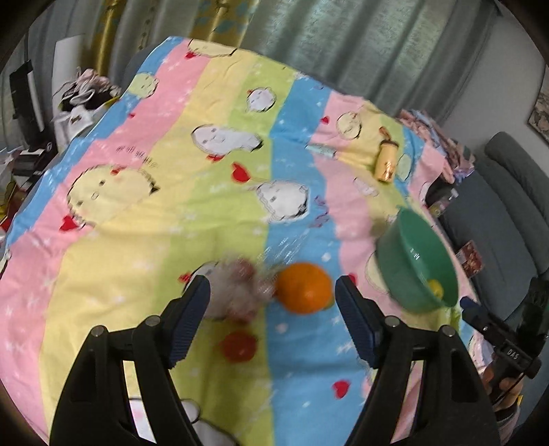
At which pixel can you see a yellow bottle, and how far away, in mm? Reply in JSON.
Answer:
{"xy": [385, 161], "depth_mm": 590}

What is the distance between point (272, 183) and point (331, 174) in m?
0.182

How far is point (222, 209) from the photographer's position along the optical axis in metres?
0.294

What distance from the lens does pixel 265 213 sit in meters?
0.327

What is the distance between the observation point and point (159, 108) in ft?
1.374

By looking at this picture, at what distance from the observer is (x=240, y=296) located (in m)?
0.213

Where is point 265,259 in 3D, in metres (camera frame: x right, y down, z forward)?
(-0.013, 0.046, 0.274)

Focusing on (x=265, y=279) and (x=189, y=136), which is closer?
(x=265, y=279)

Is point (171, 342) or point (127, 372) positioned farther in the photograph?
point (127, 372)

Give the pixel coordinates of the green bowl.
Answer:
(416,260)

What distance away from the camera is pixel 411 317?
0.928 feet

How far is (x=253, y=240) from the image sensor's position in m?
0.285

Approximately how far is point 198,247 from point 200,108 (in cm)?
41.6

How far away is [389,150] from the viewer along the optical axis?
58.3cm

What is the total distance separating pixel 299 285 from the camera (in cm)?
21.2

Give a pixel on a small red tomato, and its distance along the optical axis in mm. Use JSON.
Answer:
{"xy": [239, 347], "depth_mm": 169}

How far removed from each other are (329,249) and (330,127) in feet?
1.363

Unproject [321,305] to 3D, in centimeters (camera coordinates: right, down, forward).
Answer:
(5.1, 9.0, 21.6)

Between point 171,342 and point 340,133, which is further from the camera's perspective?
point 340,133

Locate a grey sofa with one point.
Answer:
[497,213]

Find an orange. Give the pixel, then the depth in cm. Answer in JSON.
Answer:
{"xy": [304, 287], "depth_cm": 21.1}

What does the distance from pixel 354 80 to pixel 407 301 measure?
109.2 cm

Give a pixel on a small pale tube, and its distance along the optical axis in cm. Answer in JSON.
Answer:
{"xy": [320, 151], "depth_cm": 61.5}
